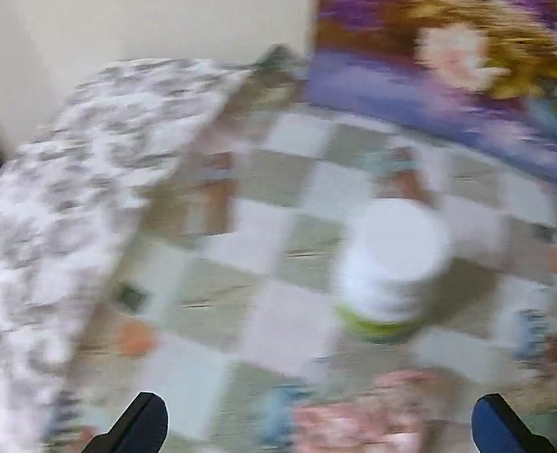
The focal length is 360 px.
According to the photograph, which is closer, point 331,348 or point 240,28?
point 331,348

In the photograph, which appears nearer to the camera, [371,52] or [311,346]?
[311,346]

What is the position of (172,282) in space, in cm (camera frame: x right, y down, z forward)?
(-8.4, 4.1, 27.4)

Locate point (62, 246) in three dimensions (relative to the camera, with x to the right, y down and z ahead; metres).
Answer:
(-0.216, 0.010, 0.314)

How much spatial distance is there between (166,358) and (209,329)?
1.54 inches

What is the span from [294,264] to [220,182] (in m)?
0.108

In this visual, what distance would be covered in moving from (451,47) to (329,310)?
10.85 inches

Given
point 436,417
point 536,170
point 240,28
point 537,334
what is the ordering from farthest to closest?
point 240,28, point 536,170, point 537,334, point 436,417

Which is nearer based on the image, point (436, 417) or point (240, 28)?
point (436, 417)

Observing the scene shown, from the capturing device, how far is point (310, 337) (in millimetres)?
245

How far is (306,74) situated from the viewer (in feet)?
1.233

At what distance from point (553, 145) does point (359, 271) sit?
11.89 inches

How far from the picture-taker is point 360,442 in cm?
18.3

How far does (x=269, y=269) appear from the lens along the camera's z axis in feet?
0.915

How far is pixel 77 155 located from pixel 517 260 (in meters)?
0.487

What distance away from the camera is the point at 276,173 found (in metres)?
0.337

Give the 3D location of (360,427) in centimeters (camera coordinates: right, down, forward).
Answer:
(4.7, 11.8, 18.5)

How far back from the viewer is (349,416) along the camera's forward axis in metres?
0.190

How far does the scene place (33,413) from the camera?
0.722 feet

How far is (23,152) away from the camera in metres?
0.423

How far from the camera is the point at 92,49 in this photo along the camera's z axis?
55.6 cm

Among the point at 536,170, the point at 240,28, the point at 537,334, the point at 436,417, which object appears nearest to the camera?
the point at 436,417

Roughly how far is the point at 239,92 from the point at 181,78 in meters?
0.136
